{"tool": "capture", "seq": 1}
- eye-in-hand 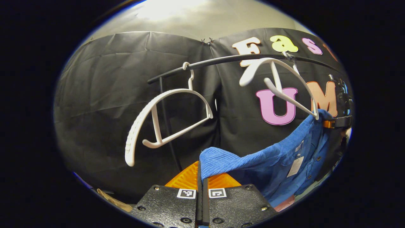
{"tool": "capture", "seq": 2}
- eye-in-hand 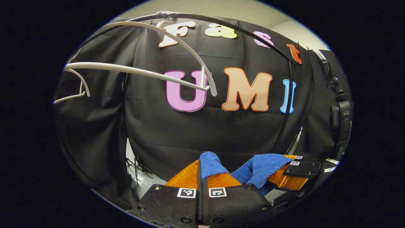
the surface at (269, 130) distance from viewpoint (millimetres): 587
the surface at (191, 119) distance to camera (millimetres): 622
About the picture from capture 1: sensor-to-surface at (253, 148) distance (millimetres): 703
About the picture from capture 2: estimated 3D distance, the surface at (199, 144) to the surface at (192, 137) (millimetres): 72
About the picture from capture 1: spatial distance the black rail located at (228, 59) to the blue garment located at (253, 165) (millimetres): 237
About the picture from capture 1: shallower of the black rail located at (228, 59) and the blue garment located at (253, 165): blue garment
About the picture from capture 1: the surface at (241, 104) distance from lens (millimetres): 737
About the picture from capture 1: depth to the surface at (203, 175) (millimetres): 91
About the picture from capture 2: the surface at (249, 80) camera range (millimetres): 532
